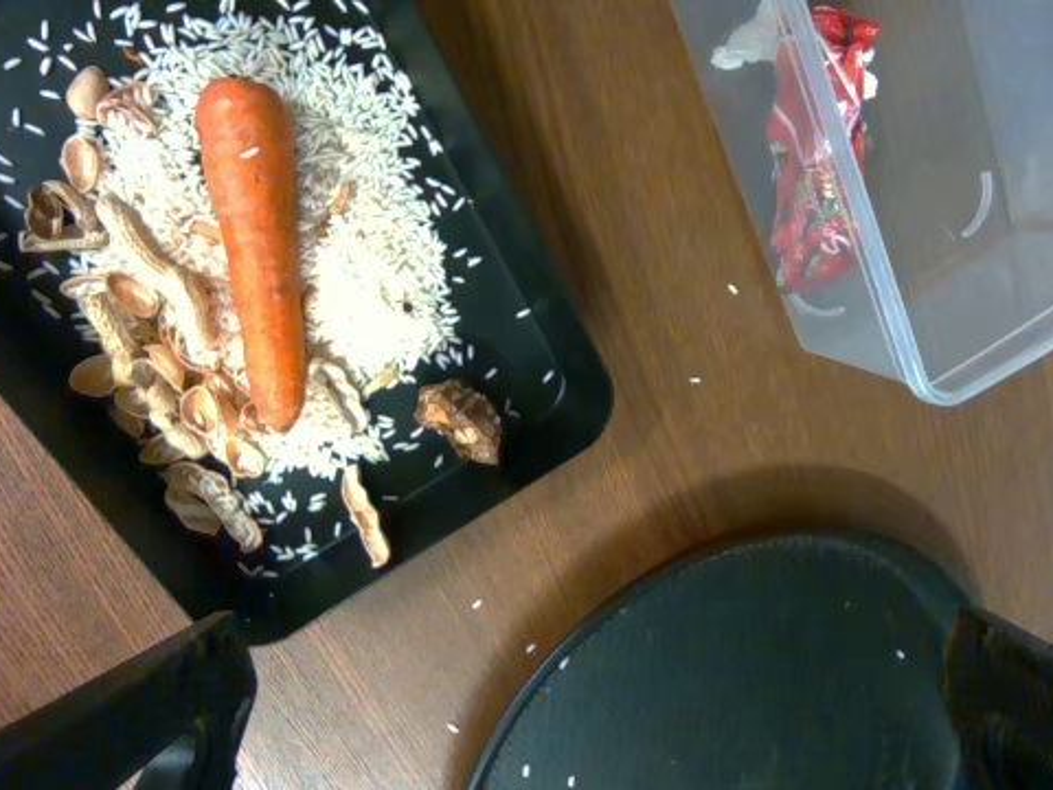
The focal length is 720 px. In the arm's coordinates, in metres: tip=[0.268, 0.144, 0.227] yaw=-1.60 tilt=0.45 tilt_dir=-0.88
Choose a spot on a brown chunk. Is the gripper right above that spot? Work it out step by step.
Brown chunk: at (461, 418)
Where the gripper would land: (417, 387)
Gap right in the picture ≈ 0.016 m
Gap up in the picture ≈ -0.012 m
Picture right, in the arm's axes = (cos(yaw), sin(yaw)) = (cos(-1.60), sin(-1.60)) = (-0.029, -1.000)
Picture up, in the arm's axes = (-sin(yaw), cos(yaw)) = (1.000, -0.029)
Move = gap right · picture right + gap up · picture up = 0.016 · (-0.029, -1.000) + (-0.012) · (1.000, -0.029) = (-0.012, -0.016) m
Target = tip + move = (0.268, 0.144) + (-0.012, -0.016) = (0.256, 0.128) m
Distance to move = √((-0.012)² + (-0.016)²) = 0.02000 m
Lined up (within 0.02 m)? 0.02000 ≥ 0.02, so no
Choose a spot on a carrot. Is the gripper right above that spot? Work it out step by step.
Carrot: at (264, 231)
Where the gripper would land: (417, 387)
Gap right in the picture ≈ -0.056 m
Gap up in the picture ≈ 0.064 m
Picture right, in the arm's axes = (cos(yaw), sin(yaw)) = (cos(-1.60), sin(-1.60)) = (-0.029, -1.000)
Picture up, in the arm's axes = (-sin(yaw), cos(yaw)) = (1.000, -0.029)
Move = gap right · picture right + gap up · picture up = -0.056 · (-0.029, -1.000) + 0.064 · (1.000, -0.029) = (0.066, 0.054) m
Target = tip + move = (0.268, 0.144) + (0.066, 0.054) = (0.334, 0.198) m
Distance to move = √(0.066² + 0.054²) = 0.085 m
Lined up (within 0.02 m)? 0.085 ≥ 0.02, so no
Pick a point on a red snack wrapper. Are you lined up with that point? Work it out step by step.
Red snack wrapper: at (804, 132)
Where the gripper would land: (417, 387)
Gap right in the picture ≈ 0.137 m
Gap up in the picture ≈ 0.104 m
Picture right, in the arm's axes = (cos(yaw), sin(yaw)) = (cos(-1.60), sin(-1.60)) = (-0.029, -1.000)
Picture up, in the arm's axes = (-sin(yaw), cos(yaw)) = (1.000, -0.029)
Move = gap right · picture right + gap up · picture up = 0.137 · (-0.029, -1.000) + 0.104 · (1.000, -0.029) = (0.100, -0.140) m
Target = tip + move = (0.268, 0.144) + (0.100, -0.140) = (0.368, 0.004) m
Distance to move = √(0.100² + (-0.140)²) = 0.172 m
Lined up (within 0.02 m)? 0.172 ≥ 0.02, so no
